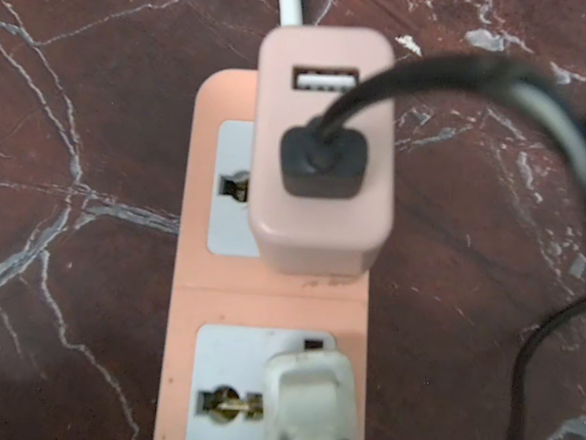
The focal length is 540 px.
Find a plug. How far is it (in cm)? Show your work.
Location: (322, 184)
Endpoints: (253, 150), (393, 152)
Apparent span = √((393 - 253)² + (152 - 150)²) = 140 px
Physical span ≈ 2.5 cm
Depth = focal length × physical span / apparent span = 540 × 2.5 / 140 = 9.6 cm
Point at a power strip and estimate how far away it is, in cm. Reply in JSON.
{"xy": [237, 302], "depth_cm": 13.4}
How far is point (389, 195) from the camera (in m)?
0.09
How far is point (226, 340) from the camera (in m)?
0.13
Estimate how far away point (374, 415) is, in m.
0.15
